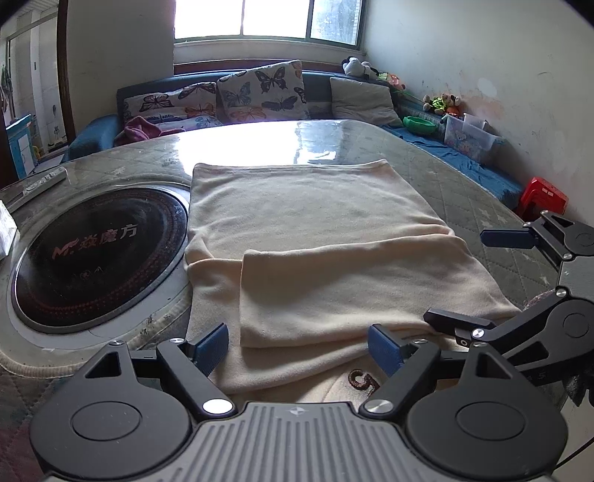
Tell me the distance from the viewpoint to point (361, 348). Report lengths in centimeters. Just the number. 16.3
Tell me the distance from the viewpoint to point (418, 45). Report lengths in centimeters. Just the number. 183.0
Tell me the distance from the viewpoint to point (405, 98). Report lengths in centimeters. Just the number. 210.7
Tell me the distance from the viewpoint to point (488, 128). Report lengths in centimeters. Just the number. 153.1
Tell me the distance from the viewpoint to point (161, 291). Report lengths in centimeters. Just the number. 20.7
Tell me the distance from the viewpoint to point (421, 253). Report lengths in centimeters. Just the number. 23.3
What is the depth value of point (436, 232) in centimeters? Just the number. 28.1
